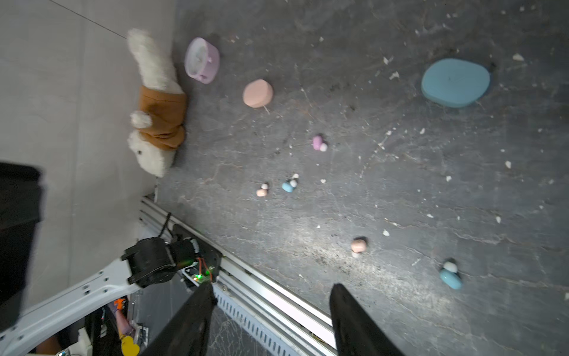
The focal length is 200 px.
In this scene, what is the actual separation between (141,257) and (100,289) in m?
0.075

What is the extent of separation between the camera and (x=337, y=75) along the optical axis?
12.47 inches

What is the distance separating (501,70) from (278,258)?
0.383m

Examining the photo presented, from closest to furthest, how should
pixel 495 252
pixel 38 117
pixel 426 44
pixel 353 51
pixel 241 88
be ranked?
1. pixel 495 252
2. pixel 426 44
3. pixel 353 51
4. pixel 241 88
5. pixel 38 117

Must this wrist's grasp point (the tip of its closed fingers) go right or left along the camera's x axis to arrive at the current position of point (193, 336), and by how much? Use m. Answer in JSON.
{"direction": "left", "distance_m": 0.026}

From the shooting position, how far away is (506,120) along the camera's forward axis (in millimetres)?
216

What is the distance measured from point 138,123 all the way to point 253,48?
28.4cm

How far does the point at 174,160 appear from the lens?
578mm

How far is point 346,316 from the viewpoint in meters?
0.076

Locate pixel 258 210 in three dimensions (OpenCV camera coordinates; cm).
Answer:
(-2.8, 6.1, 40.5)

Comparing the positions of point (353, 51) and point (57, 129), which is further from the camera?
point (57, 129)

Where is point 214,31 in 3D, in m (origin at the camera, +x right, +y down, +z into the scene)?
(-0.140, -0.332, 0.481)

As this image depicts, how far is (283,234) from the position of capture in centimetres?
37.2

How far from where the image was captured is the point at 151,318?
64.1 centimetres

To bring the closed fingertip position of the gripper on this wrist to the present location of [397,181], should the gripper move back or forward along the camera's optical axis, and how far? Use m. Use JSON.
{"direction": "forward", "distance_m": 0.177}

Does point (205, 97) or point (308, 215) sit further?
point (205, 97)

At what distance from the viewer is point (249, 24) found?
1.371 feet

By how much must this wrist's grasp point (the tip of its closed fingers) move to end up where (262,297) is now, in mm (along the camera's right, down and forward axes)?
(-18, 174, 308)

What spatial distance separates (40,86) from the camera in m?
0.460

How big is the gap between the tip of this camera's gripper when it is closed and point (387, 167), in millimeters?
254

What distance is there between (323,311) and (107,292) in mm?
391

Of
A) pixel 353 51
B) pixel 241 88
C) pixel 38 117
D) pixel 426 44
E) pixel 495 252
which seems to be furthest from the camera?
pixel 38 117

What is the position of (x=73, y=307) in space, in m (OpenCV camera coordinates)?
(-0.342, 0.207, 0.343)

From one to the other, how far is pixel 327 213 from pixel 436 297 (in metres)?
0.164

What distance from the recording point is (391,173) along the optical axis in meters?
0.275

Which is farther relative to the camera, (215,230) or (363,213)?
(215,230)

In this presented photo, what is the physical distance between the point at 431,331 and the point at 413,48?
1.119ft
